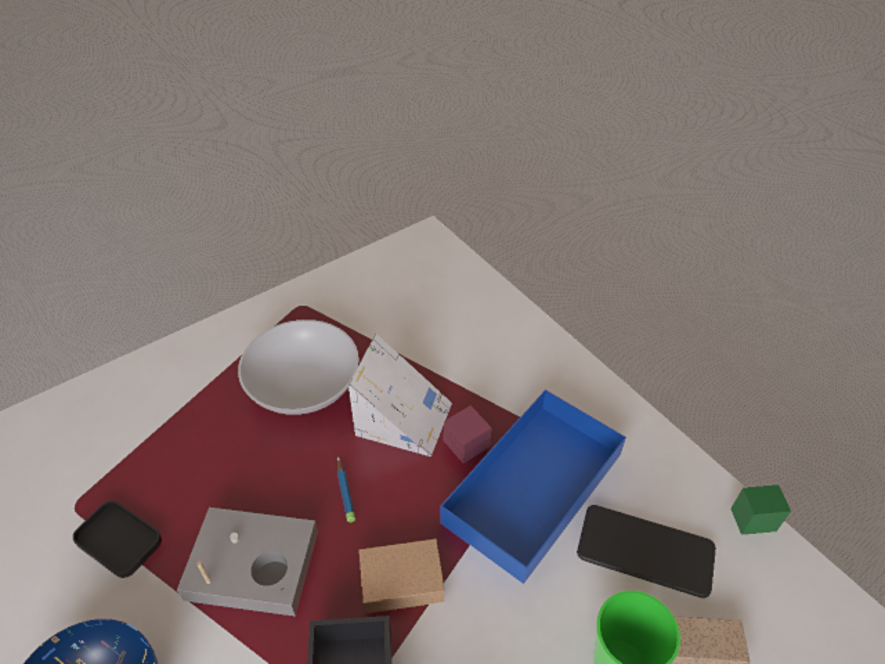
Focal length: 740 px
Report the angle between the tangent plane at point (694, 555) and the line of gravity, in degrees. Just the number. 90
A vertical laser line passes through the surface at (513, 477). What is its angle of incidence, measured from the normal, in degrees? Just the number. 0
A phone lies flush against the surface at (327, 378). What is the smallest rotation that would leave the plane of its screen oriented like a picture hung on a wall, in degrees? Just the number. 86
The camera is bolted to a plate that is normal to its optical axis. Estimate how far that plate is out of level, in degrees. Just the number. 43
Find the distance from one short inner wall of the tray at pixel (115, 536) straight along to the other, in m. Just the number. 0.087
